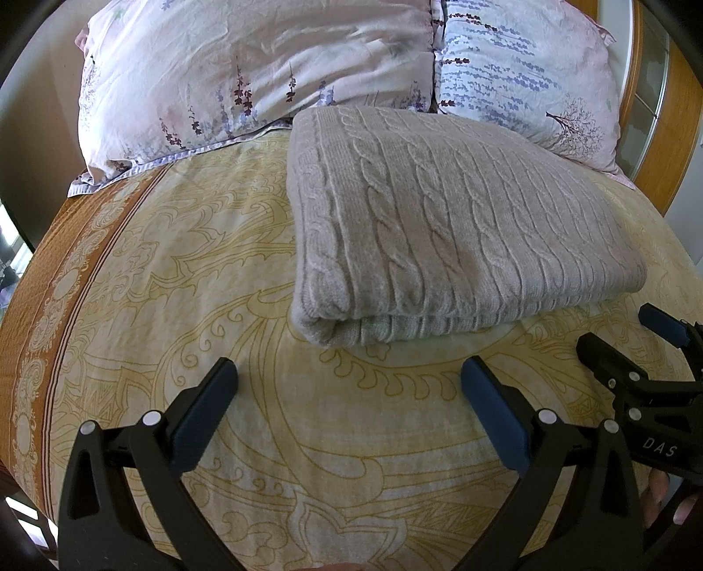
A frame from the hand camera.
Question: How far off is the point at <560, 220> from whoever took this picture in cm? Number only.
Answer: 12.8

Question: From this vantage point, how far off is the point at <467, 240> in cm? Number only.
Answer: 12.0

Question: how far is the point at <560, 220> from the point at <162, 243> in real life
In cm, please. Number only.
Answer: 27.9

Question: The point at <546, 218> closer than 20 cm to the lens? Reply YES or NO.
Answer: YES

Question: how much behind the point at <512, 276> is the point at <284, 151>
In cm, please. Number only.
Answer: 13.8

Question: distance from camera to the point at <162, 243> in cm? Number only.
Answer: 17.0

Question: What's the camera depth reading for the point at <389, 471> in cm? Number only.
Answer: 8.8

